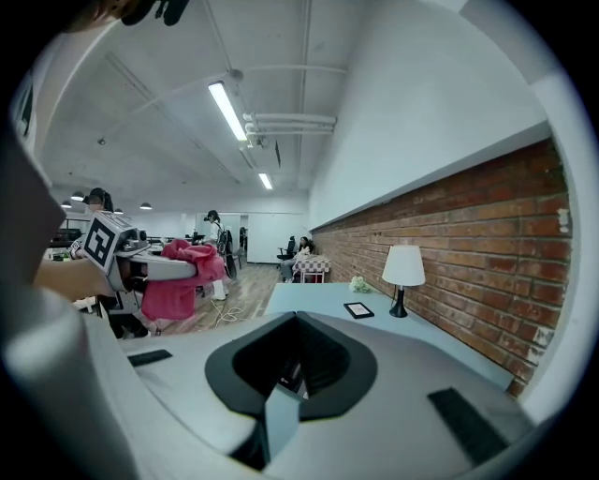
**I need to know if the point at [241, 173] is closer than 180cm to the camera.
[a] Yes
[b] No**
b

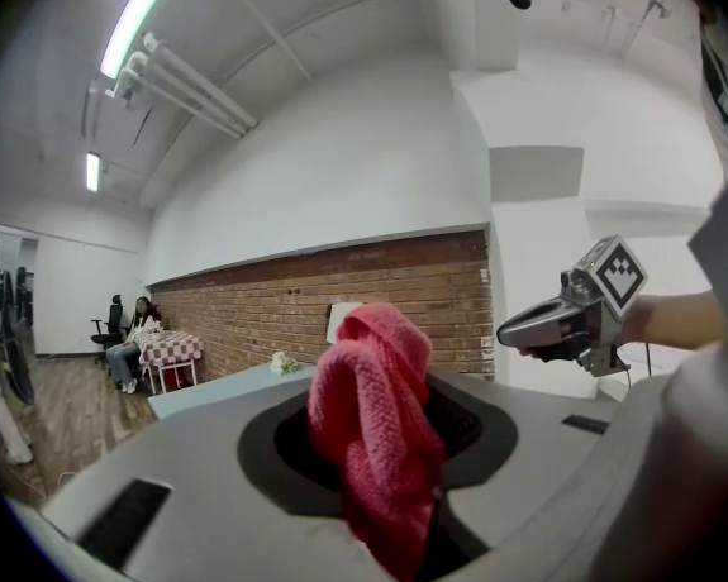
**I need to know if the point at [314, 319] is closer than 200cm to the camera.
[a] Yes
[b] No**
a

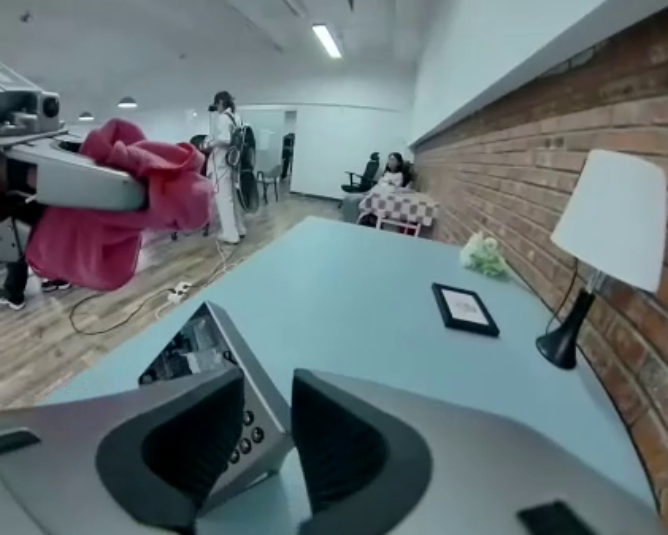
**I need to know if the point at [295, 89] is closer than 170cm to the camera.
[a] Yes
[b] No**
b

